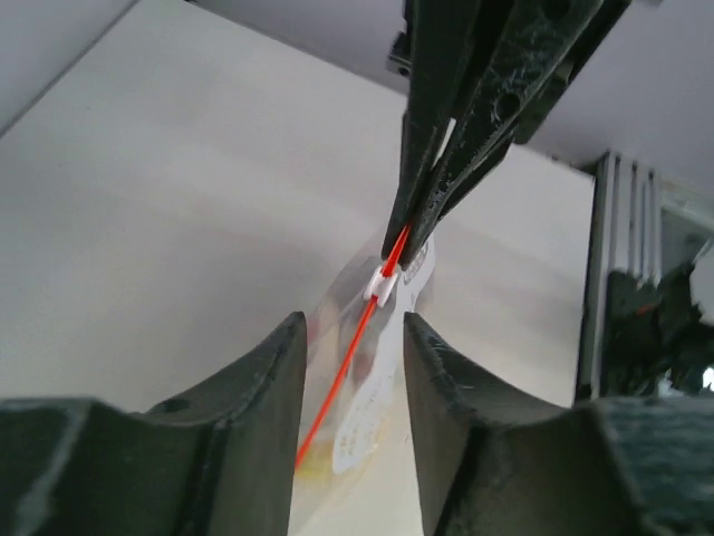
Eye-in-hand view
Tell me the distance from the viewpoint to the point at x=215, y=132.
Options: 1.014 m | 0.148 m | 0.534 m | 0.282 m

0.534 m

Determine whether the point at x=252, y=237 or the point at x=393, y=288 is closer to the camera.
Options: the point at x=393, y=288 | the point at x=252, y=237

the point at x=393, y=288

Which lies at the greater depth: the point at x=324, y=278 or the point at x=209, y=517?
Options: the point at x=209, y=517 | the point at x=324, y=278

the point at x=324, y=278

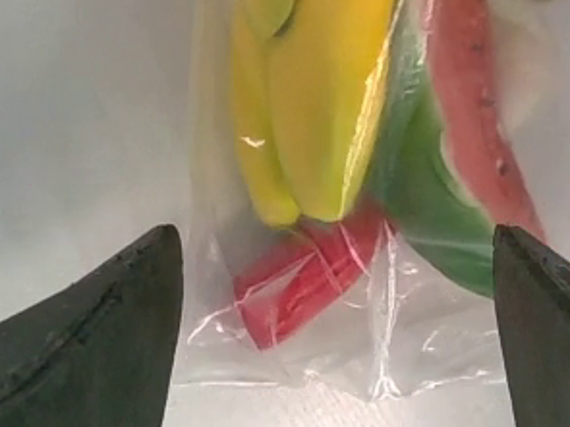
Tell me the distance from the viewpoint to the point at x=520, y=371.
Options: 0.061 m | 0.029 m | 0.128 m

0.128 m

Which lies at the greater depth: the point at x=147, y=348 or the point at x=151, y=151?
Options: the point at x=147, y=348 | the point at x=151, y=151

the point at x=151, y=151

